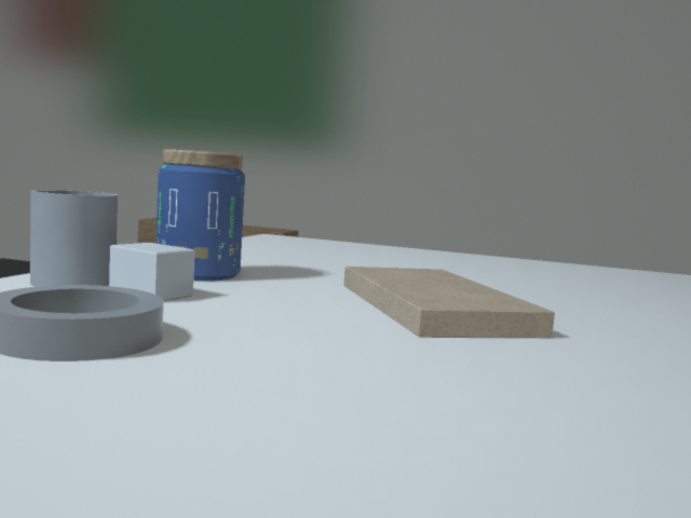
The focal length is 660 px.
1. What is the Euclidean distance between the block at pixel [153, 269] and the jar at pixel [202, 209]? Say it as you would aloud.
five inches
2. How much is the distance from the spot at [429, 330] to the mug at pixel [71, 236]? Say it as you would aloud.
twelve inches
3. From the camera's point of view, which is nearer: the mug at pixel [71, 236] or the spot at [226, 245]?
the mug at pixel [71, 236]
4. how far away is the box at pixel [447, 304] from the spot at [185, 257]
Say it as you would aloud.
nine inches
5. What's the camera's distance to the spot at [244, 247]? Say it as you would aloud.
thirty-seven inches
